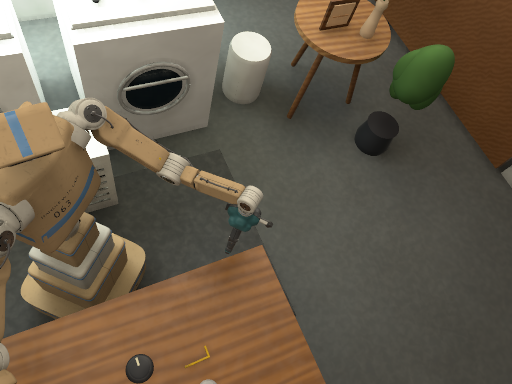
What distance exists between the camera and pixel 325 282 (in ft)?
8.96

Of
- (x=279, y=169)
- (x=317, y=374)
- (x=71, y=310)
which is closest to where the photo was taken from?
(x=317, y=374)

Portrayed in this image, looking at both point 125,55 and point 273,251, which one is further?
point 273,251

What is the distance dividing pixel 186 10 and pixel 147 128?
0.87 metres

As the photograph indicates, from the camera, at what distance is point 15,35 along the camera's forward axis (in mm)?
1970

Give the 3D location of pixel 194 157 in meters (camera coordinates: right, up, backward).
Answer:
(-0.426, 0.239, -2.949)

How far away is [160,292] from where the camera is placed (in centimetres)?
168.8

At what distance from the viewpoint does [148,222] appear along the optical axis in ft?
8.75

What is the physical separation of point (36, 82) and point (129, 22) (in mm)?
721

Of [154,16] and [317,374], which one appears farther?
[154,16]

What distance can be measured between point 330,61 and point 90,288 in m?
2.72

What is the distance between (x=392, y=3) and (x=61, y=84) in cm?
292.6

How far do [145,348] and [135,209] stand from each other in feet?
4.11

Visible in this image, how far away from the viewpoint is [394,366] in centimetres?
257.1

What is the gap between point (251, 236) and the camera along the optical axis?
2.76m

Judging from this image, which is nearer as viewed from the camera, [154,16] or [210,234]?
[154,16]

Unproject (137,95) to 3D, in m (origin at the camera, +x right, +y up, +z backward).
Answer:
(-0.695, 0.566, -2.495)

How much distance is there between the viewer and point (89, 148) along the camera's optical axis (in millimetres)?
2168

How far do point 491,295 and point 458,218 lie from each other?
58.1cm

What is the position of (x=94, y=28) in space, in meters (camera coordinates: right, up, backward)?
(-0.791, 0.801, -2.083)

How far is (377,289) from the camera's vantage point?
2.78 metres

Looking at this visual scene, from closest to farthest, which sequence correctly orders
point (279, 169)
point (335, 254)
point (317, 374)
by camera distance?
point (317, 374) < point (335, 254) < point (279, 169)

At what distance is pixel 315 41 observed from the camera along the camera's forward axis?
266.5 centimetres
